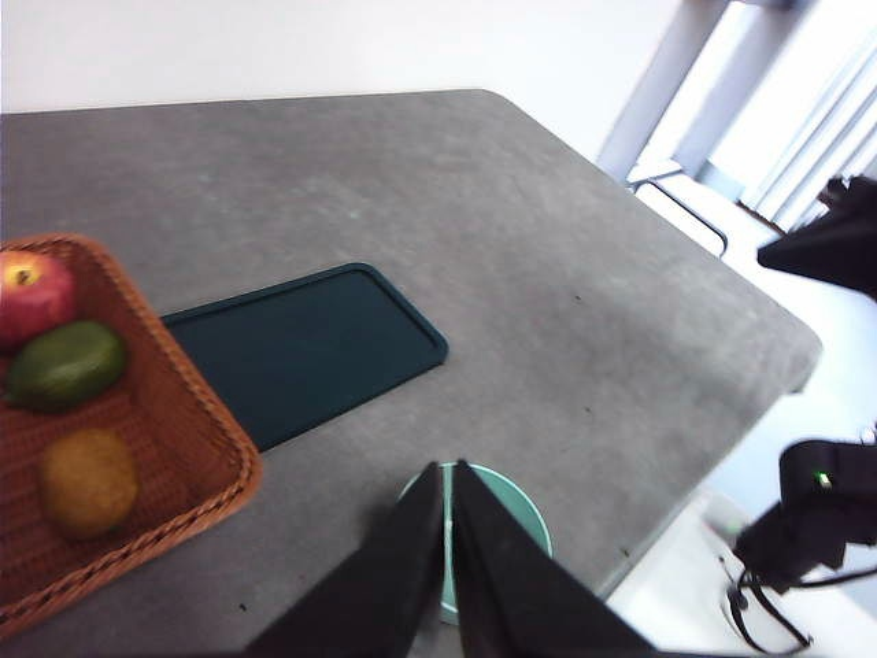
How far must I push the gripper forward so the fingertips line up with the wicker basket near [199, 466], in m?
0.277
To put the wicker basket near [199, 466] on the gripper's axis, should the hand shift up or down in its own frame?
down
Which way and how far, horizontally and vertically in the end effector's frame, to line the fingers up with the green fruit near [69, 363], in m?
0.266 left and 0.104 down
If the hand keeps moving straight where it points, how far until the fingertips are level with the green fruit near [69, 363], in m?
0.295
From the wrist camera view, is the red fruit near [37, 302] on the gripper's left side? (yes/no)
yes
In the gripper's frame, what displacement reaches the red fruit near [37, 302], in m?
0.295 left, 0.067 down and 0.320 forward
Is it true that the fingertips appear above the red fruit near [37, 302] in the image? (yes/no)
no
